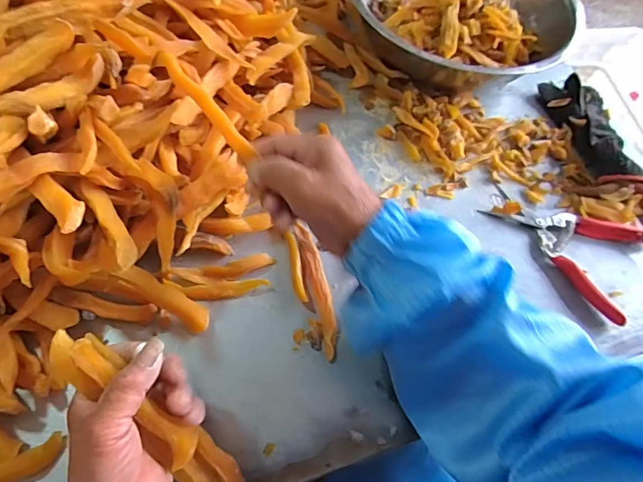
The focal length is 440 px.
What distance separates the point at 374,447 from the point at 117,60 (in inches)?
16.37

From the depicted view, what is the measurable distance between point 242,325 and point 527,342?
0.24 meters

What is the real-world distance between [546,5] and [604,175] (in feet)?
0.81

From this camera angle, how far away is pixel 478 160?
57.5 centimetres

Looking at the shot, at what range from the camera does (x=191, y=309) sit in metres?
0.39

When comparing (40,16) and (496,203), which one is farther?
(496,203)

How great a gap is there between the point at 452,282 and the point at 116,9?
1.173ft

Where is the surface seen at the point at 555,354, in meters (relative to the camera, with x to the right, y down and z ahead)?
(0.148, 0.074, 0.303)

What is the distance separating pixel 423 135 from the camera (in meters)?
0.56

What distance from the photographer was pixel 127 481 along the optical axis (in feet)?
0.87

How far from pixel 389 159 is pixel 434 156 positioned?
0.05 metres

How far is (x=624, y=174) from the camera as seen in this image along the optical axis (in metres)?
0.56

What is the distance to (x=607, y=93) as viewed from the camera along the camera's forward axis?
1011mm

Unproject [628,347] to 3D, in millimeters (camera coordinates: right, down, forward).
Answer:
(306, 109, 485)

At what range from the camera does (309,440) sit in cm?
38.1

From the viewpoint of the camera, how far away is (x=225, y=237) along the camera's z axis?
17.81 inches

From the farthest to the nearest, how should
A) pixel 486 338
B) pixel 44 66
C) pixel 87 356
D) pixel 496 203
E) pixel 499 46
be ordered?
pixel 499 46 → pixel 496 203 → pixel 44 66 → pixel 486 338 → pixel 87 356

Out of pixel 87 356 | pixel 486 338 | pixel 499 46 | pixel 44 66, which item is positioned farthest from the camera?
pixel 499 46

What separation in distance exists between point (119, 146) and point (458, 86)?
0.44 m

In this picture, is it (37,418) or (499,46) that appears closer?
(37,418)

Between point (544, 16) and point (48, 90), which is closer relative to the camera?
point (48, 90)

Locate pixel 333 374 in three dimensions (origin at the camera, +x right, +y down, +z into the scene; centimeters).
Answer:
(0.9, 12.6, 41.6)

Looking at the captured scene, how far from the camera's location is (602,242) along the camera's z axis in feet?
1.75
